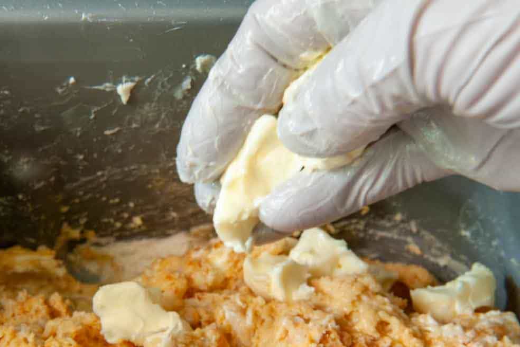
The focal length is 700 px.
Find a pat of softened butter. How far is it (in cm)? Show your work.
Position in the image: (259, 181)
Opposite edges: (216, 231), (287, 149)
Size in pixels = sqrt((287 - 216)**2 + (231 - 149)**2) = 108 px
Actual size ~ 3.3 cm
Distance = focal length * actual size / size in pixels = 700 * 3.3 / 108 = 21.4 cm
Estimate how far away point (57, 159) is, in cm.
25.9
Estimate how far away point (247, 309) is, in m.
0.239
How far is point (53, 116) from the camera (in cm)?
24.8
